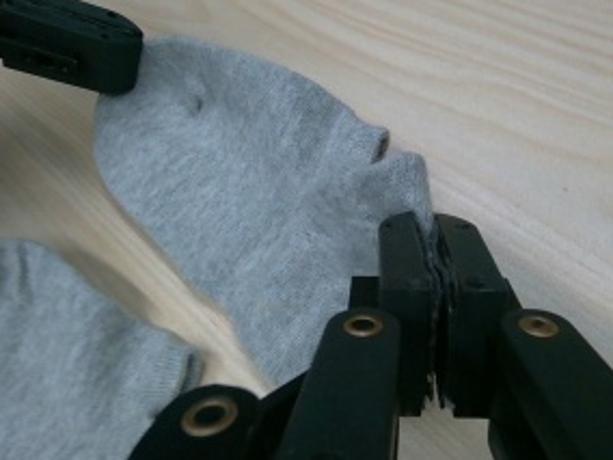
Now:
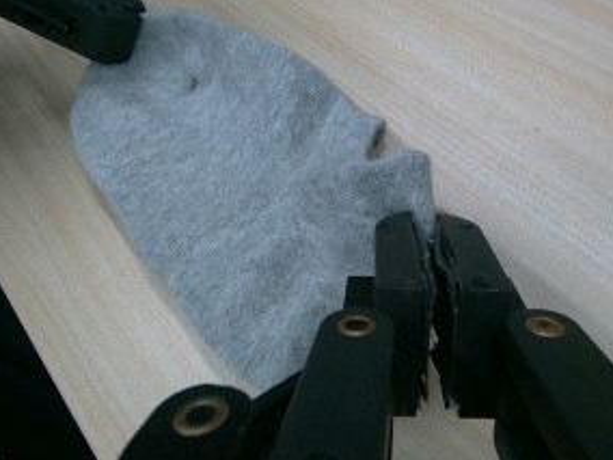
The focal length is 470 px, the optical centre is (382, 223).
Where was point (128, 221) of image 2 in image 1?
moved
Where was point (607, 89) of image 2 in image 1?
hidden
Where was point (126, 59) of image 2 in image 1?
moved
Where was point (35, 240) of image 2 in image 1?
out of view
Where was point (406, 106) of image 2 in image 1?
[228, 314]
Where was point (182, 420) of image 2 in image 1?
on the gripper
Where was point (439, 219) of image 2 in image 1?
on the gripper
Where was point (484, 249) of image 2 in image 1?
on the gripper
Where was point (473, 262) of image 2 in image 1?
on the gripper
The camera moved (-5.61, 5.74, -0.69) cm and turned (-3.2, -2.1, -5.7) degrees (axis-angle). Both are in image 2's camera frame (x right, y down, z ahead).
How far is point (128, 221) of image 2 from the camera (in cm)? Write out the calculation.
Match in image 1: it moved, so can't triangulate
Estimated depth ≈ 16.1 cm
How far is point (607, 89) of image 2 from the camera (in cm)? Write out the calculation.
Match in image 1: hidden, so can't triangulate
Estimated depth ≈ 15.3 cm
